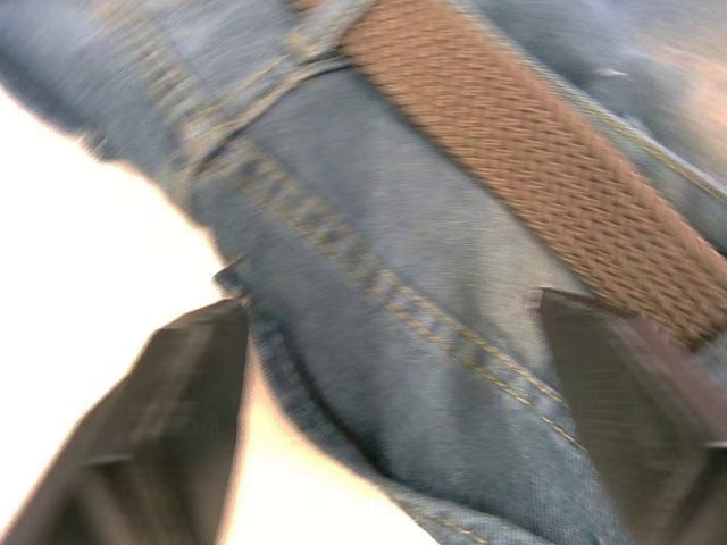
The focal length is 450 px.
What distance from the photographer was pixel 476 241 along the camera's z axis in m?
0.128

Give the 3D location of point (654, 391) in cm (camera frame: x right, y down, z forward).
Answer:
(4.0, 1.7, 6.1)

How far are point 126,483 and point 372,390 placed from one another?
0.071 meters

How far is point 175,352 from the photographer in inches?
2.71

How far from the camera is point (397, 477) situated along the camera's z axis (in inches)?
4.63

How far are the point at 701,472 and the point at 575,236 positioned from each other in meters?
0.071

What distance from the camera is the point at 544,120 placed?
11.6 centimetres

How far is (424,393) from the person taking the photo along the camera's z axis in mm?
116

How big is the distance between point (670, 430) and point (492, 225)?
7.7 centimetres

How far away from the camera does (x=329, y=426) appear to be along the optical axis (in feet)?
0.390

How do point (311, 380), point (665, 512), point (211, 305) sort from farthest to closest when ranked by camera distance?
point (311, 380) → point (211, 305) → point (665, 512)

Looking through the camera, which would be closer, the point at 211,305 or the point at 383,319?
the point at 211,305

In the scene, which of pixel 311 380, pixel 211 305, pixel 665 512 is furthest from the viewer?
pixel 311 380

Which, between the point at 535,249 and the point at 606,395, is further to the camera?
the point at 535,249

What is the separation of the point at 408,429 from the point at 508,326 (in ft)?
0.123

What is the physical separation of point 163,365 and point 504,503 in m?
0.091

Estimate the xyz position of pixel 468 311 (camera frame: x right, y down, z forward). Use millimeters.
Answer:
(29, 12, 124)

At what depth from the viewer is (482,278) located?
0.125m

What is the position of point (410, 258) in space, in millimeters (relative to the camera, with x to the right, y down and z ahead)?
(14, -3, 131)

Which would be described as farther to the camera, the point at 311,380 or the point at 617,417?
the point at 311,380

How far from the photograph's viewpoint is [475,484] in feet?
0.371

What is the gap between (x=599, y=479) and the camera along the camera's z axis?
76mm
